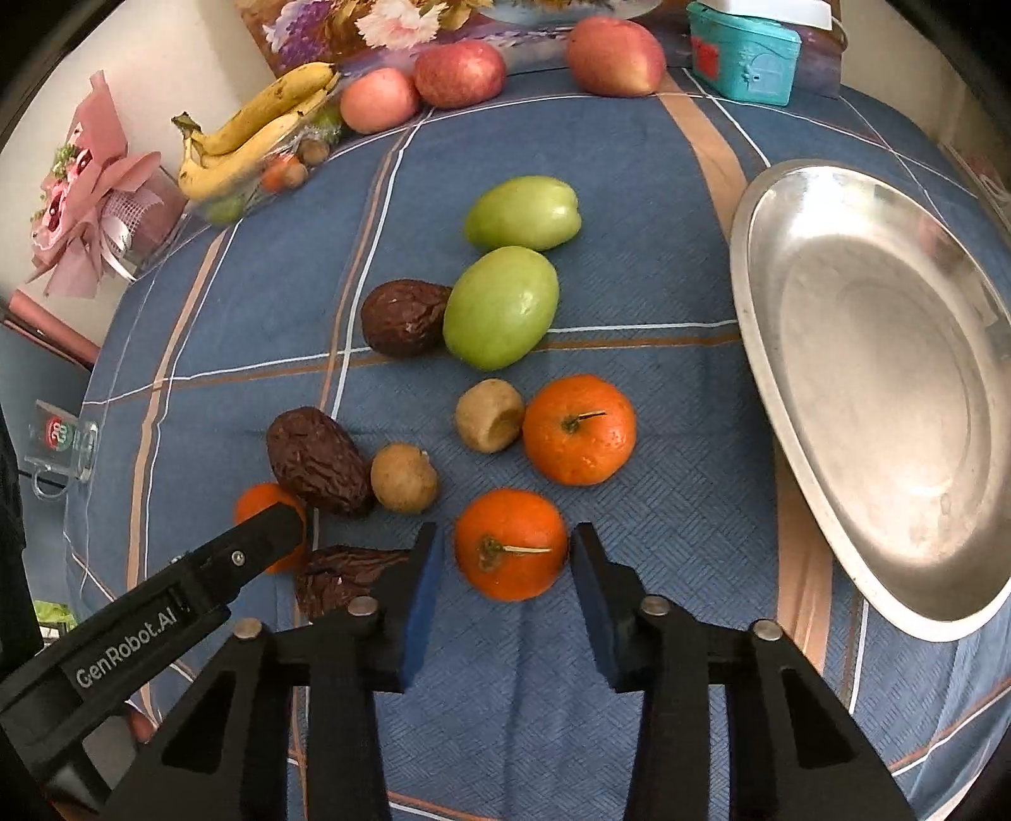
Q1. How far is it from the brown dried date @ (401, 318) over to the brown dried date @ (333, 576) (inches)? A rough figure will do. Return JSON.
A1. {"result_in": 4}

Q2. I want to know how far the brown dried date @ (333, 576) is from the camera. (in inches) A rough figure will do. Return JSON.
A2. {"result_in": 5}

